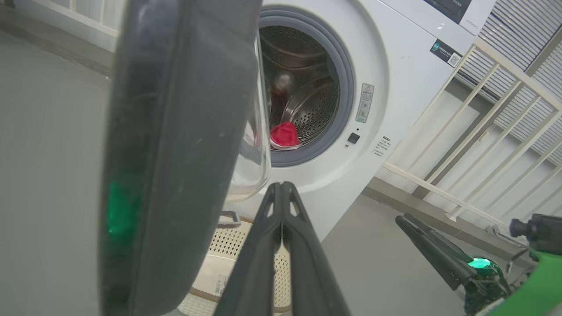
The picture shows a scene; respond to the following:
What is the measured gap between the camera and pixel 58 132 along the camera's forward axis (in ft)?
2.117

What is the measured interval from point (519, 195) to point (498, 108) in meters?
0.684

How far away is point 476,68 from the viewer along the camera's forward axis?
115.1 cm

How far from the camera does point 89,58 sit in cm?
100.8

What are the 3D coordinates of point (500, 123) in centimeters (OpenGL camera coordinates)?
(134.3, 27.4, -125.7)

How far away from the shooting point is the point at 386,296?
2.514ft

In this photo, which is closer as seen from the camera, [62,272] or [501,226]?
[62,272]

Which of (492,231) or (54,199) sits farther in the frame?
(492,231)

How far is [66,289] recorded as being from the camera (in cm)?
38.2

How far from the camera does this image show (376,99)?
427 mm

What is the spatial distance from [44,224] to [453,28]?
0.897 m

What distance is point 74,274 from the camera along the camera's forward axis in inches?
15.90

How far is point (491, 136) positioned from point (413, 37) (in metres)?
1.433

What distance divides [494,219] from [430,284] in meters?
1.023

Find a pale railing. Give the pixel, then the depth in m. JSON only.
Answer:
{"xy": [461, 145], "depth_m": 1.319}

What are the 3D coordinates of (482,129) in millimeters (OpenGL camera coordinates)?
(1249, 242, -1287)

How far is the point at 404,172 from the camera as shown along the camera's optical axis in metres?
1.387
